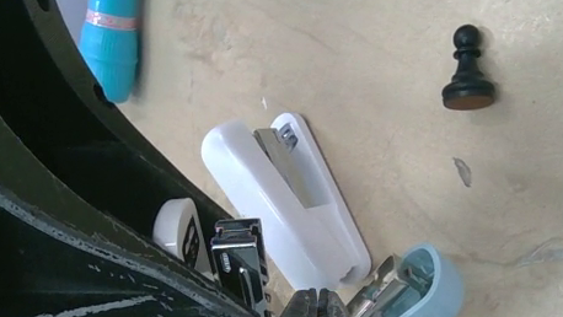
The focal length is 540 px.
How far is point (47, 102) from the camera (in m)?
0.162
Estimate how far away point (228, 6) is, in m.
0.341
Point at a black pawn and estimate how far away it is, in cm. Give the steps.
Location: (467, 68)
Edge pixels: (468, 25), (468, 109)
Span in the image = 109 - 25 = 84 px
Physical span ~ 3.4 cm
Depth = focal length * physical span / span in the image = 540 * 3.4 / 84 = 21.9 cm
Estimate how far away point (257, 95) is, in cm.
33.6
